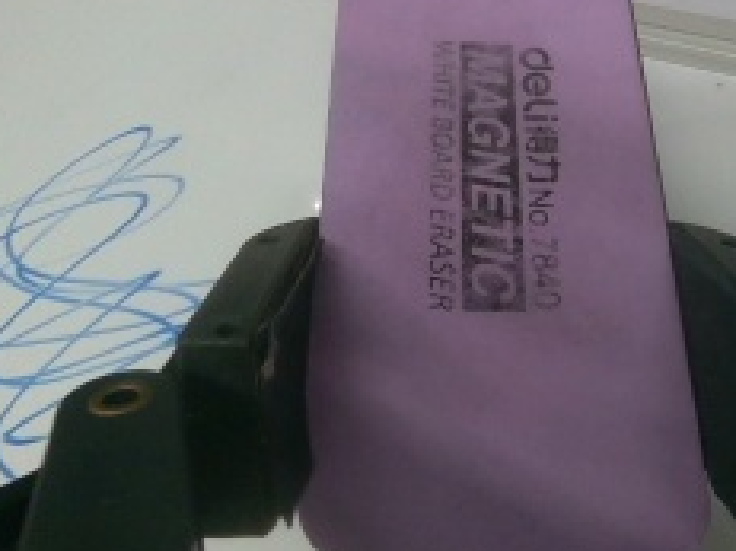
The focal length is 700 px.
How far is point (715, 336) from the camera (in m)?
0.08
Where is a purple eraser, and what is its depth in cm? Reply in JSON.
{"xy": [505, 441], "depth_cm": 7.6}
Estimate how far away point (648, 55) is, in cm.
19.1
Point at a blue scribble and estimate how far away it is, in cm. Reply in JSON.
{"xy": [65, 320], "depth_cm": 19.6}
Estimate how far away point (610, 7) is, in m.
0.10
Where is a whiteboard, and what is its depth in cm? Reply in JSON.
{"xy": [27, 154], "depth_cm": 23.6}
